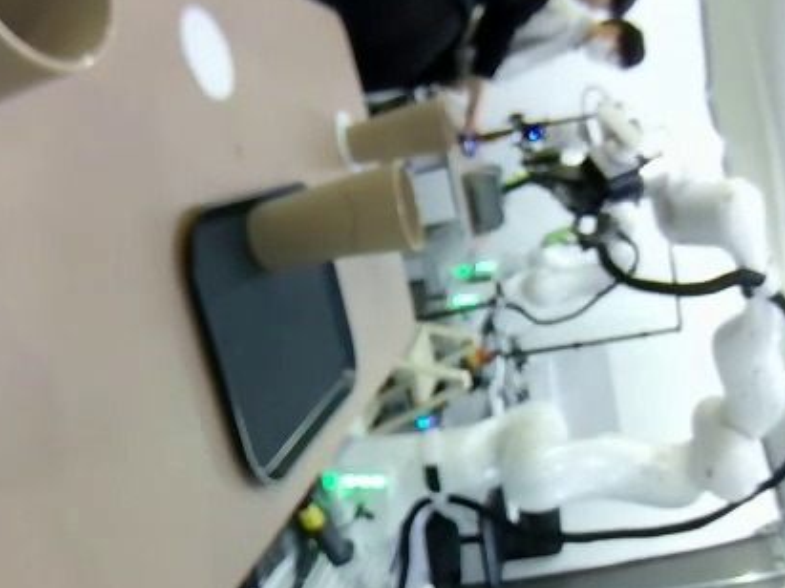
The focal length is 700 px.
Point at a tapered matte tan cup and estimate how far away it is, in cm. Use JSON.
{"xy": [358, 214], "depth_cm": 60.9}
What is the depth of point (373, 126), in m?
0.979
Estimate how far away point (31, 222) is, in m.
0.402
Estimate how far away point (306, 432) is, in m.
0.741
